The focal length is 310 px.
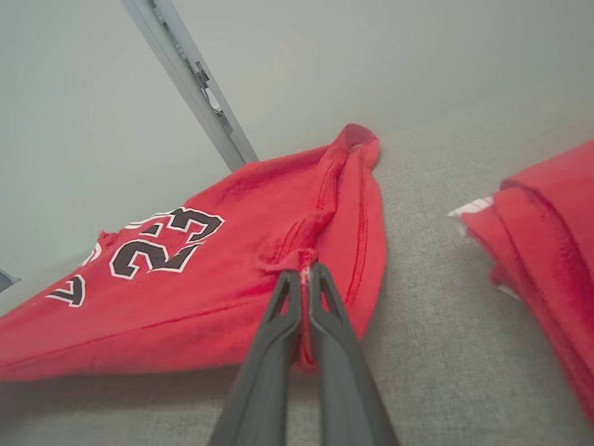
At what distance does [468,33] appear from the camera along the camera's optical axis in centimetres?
50.7

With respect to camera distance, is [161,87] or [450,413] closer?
[450,413]

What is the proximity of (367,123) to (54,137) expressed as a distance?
70.9cm

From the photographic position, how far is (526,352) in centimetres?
11.9

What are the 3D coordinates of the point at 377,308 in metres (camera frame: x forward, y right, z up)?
(0.162, 0.044, -0.046)

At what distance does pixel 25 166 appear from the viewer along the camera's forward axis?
2.563 ft

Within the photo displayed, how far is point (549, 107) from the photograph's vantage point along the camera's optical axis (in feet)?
0.871

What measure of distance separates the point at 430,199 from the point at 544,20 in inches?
19.30

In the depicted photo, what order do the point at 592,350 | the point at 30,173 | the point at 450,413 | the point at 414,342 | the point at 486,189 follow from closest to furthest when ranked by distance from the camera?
1. the point at 592,350
2. the point at 450,413
3. the point at 414,342
4. the point at 486,189
5. the point at 30,173

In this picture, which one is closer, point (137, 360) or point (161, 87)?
point (137, 360)

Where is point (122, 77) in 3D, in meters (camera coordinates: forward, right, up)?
(0.621, -0.344, 0.285)

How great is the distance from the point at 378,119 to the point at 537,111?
1.190ft

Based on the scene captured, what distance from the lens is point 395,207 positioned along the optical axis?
0.229m

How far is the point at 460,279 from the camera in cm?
15.9

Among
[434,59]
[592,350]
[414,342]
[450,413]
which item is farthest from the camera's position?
[434,59]

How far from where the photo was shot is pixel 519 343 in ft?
0.403

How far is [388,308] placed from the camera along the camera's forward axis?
16.0cm

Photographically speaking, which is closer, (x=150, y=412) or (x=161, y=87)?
(x=150, y=412)

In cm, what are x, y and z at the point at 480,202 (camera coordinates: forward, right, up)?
(14.4, 8.7, 1.0)

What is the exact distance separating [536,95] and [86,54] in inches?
28.80

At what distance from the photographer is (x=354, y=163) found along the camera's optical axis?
27.1cm

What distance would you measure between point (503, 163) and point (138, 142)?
2.328ft

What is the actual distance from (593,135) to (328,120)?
46.5cm
